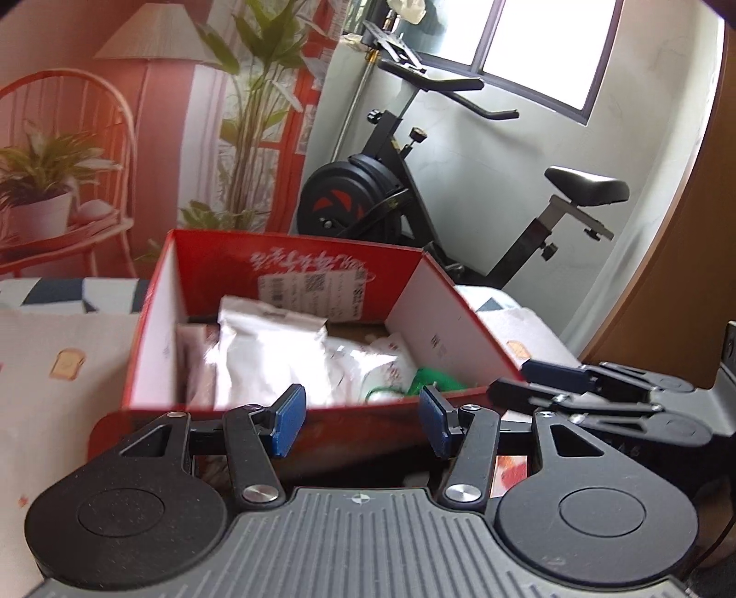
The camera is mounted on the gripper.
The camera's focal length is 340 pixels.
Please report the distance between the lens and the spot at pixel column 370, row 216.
111.7cm
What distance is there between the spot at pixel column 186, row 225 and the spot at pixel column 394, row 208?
63.7cm
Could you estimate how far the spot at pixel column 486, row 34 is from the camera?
101.4cm
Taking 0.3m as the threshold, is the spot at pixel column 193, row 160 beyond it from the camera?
yes
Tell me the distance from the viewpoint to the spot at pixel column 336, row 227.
124.4cm
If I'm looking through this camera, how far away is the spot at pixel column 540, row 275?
111.2cm
